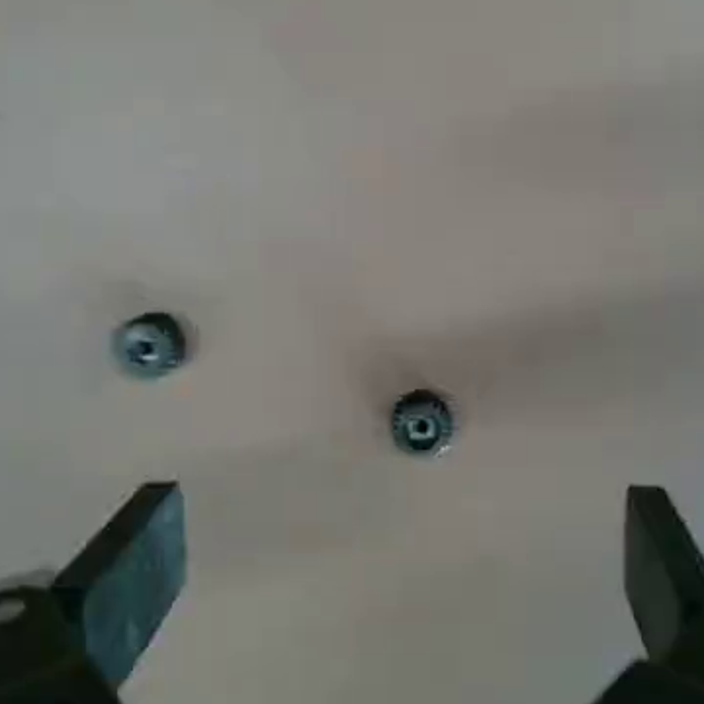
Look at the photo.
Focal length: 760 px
the dark toothed gear at (421, 421) real width = 2.1 cm
